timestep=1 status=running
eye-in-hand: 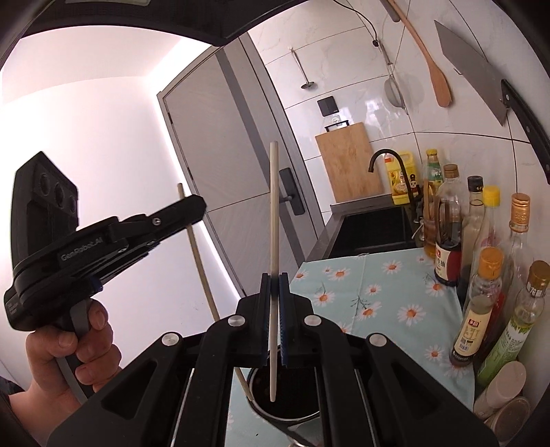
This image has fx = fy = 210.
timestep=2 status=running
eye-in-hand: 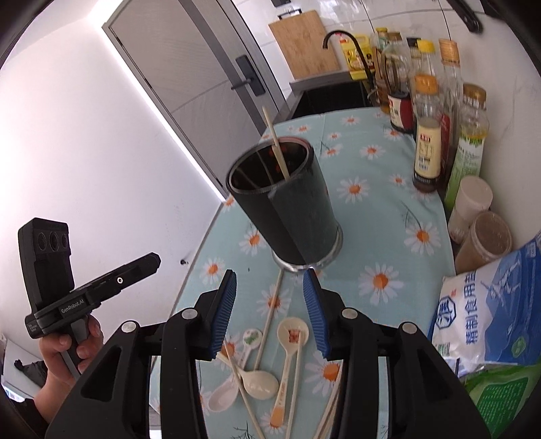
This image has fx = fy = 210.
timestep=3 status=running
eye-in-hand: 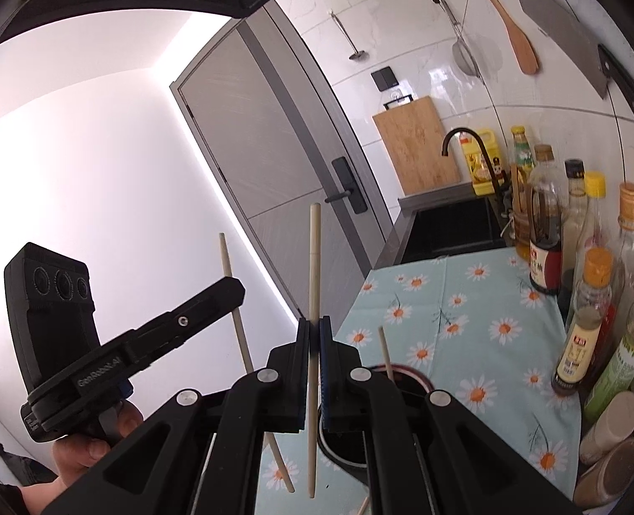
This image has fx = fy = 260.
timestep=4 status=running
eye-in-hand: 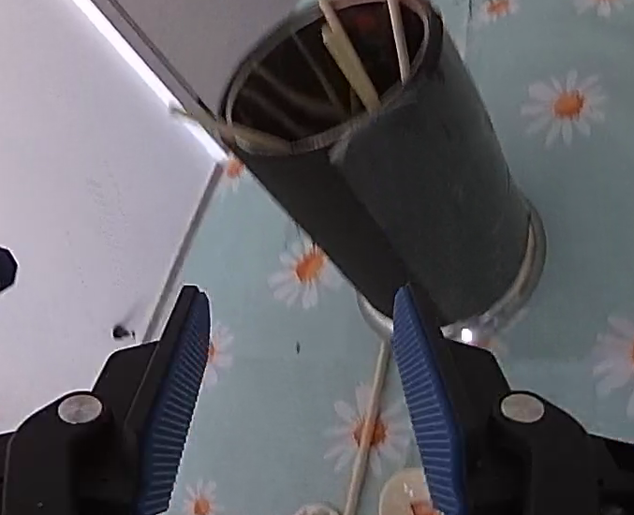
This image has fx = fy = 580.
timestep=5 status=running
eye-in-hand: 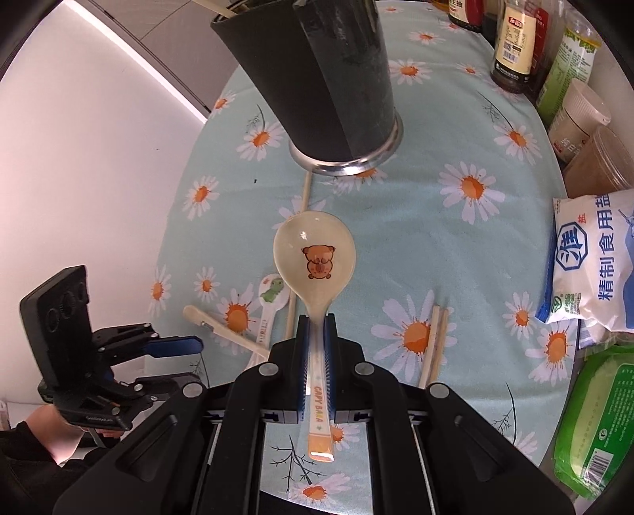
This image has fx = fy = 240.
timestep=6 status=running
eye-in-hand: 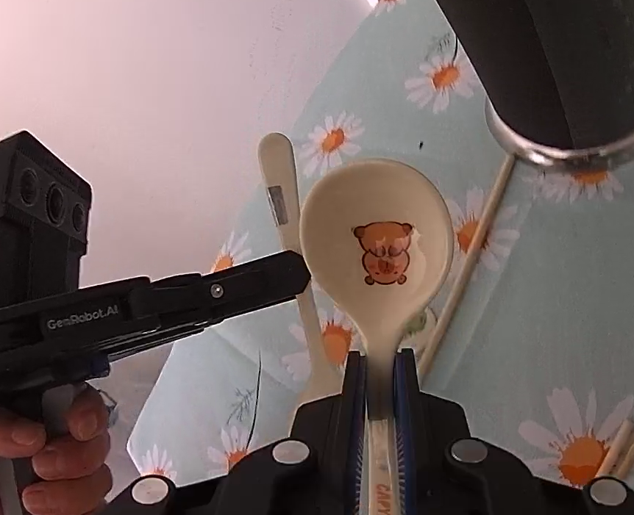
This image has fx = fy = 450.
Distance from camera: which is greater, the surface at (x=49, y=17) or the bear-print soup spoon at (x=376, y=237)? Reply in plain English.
The surface at (x=49, y=17).
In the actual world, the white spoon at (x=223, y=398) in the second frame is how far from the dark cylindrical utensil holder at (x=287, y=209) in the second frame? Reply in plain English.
That's roughly 26.4 cm.
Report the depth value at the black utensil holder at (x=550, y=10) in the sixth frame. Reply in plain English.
It's roughly 13.5 cm from the lens.
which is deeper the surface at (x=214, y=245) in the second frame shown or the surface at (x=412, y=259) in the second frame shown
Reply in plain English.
The surface at (x=214, y=245) in the second frame shown is deeper.
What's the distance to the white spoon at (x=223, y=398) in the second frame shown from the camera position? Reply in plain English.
About 20.0 cm from the camera.
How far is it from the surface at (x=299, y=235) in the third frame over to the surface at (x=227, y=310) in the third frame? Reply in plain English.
approx 135.9 cm
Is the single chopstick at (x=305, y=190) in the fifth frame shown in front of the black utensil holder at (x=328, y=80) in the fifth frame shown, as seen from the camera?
no
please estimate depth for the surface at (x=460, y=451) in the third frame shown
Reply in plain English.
I'd say 4.4 cm.
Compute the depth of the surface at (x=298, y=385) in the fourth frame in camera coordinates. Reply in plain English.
Close to 35.4 cm.
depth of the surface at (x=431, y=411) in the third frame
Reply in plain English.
Its depth is about 6.0 cm.
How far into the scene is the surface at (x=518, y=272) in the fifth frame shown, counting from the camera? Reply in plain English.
Approximately 14.5 cm.
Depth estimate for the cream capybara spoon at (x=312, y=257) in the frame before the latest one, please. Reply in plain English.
Somewhere near 12.0 cm.
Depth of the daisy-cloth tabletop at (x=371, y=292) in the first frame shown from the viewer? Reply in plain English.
Roughly 45.7 cm from the viewpoint.
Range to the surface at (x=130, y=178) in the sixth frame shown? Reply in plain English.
Depth: 135.3 cm.
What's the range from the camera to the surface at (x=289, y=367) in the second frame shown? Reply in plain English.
22.2 cm from the camera.
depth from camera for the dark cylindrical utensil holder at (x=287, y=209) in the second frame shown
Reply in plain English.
I'd say 21.4 cm.
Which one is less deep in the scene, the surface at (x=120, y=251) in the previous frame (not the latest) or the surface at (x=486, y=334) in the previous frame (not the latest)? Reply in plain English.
It looks like the surface at (x=486, y=334) in the previous frame (not the latest) is nearer.
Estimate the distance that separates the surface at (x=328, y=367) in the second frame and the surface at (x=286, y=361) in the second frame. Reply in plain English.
The distance is about 5.4 cm.
